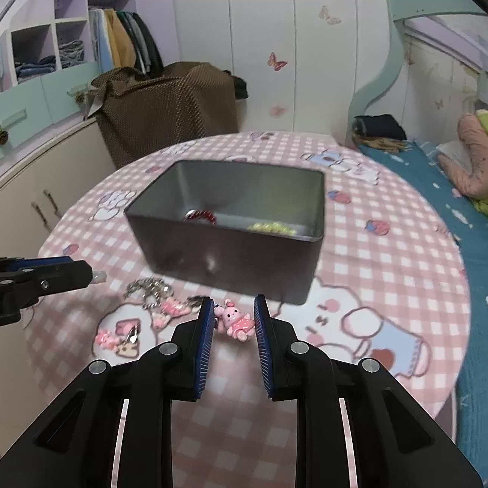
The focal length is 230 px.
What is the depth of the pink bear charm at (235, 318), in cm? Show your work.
Actual size ≈ 1.5 cm
Edge pixels: (226, 332), (241, 311)
Size in pixels = sqrt((241 - 226)^2 + (332 - 311)^2) = 26 px
Depth = focal length * actual size / size in pixels = 230 * 1.5 / 26 = 13.3 cm
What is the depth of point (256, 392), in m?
0.13
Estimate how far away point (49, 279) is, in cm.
10.3
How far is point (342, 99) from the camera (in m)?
1.17
